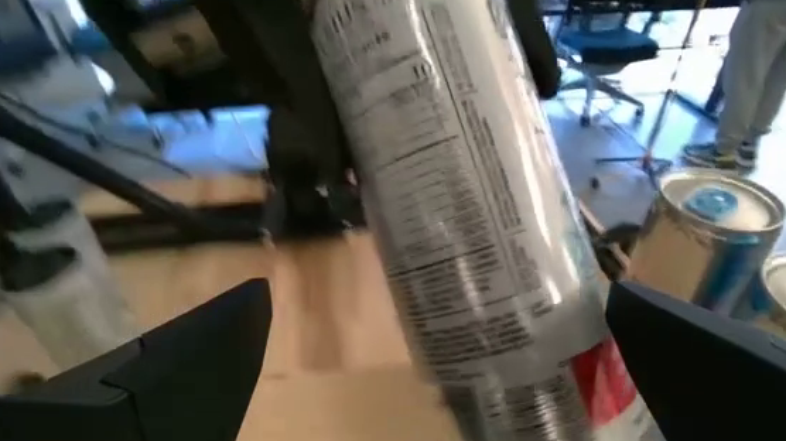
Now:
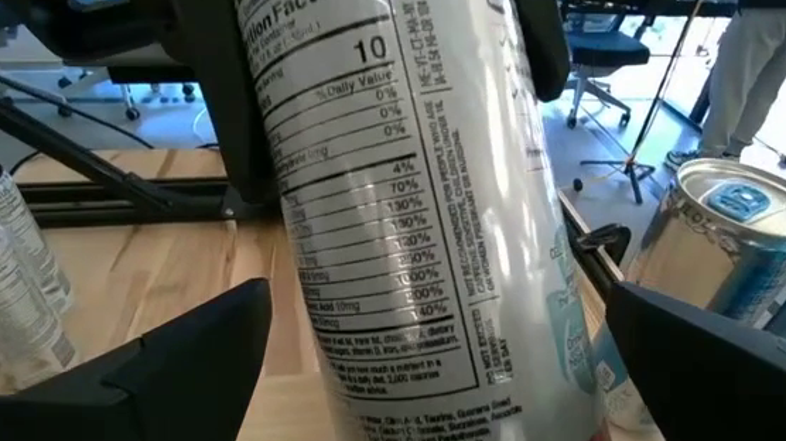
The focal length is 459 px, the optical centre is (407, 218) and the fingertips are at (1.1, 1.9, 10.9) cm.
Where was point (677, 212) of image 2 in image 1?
[662, 215]
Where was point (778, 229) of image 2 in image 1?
[744, 225]
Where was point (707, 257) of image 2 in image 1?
[688, 251]
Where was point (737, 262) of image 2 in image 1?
[712, 254]
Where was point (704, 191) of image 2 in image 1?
[683, 196]
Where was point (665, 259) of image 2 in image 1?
[654, 253]
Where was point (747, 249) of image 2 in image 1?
[719, 243]
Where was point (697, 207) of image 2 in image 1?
[676, 210]
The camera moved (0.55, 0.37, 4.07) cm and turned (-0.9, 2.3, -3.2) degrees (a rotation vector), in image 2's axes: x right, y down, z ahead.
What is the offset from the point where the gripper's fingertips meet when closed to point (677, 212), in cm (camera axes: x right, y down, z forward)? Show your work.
Match in image 1: (662, 215)
Lens distortion: small
Without the rotation = (662, 215) rotated by (0.9, -2.3, 3.2) degrees = (638, 221)
Shift in x = 638 - 677 = -39 px
Pixels from centre = 638 - 407 = 231 px
Depth = (focal length * move right - pixels from centre * move ahead) / shift = (459 * 0.55 - 231 * 4.07) / (-39) = (252.45 - 940.17) / (-39) = -687.72 / (-39) = 17.6 cm
Right of the camera ~ 10.5 cm
Down from the camera ~ -0.2 cm
Offset = (right, down, depth) - fingertips = (10.5, -0.2, 17.6) - (1.1, 1.9, 10.9) = (9.4, -2.1, 6.7) cm
Is that point where the fingertips would close? no
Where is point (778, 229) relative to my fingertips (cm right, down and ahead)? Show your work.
Match in image 1: (744, 225)
Lens distortion: small
Without the rotation = (744, 225) rotated by (0.9, -2.3, 3.2) degrees = (716, 235)
Shift in x = 716 - 778 = -62 px
Pixels from centre = 716 - 407 = 309 px
Depth = (focal length * move right - pixels from centre * move ahead) / shift = (459 * 0.55 - 309 * 4.07) / (-62) = (252.45 - 1257.63) / (-62) = -1005.18 / (-62) = 16.2 cm
Right of the camera = (x - centre x) * depth / focal length = (778 - 407) * 16.2 / 459 = 13.1 cm
Down from the camera = (y - centre y) * depth / focal length = (229 - 218) * 16.2 / 459 = 0.4 cm
Offset = (right, down, depth) - fingertips = (13.1, 0.4, 16.2) - (1.1, 1.9, 10.9) = (12.0, -1.5, 5.3) cm
Is that point where the fingertips would close? no
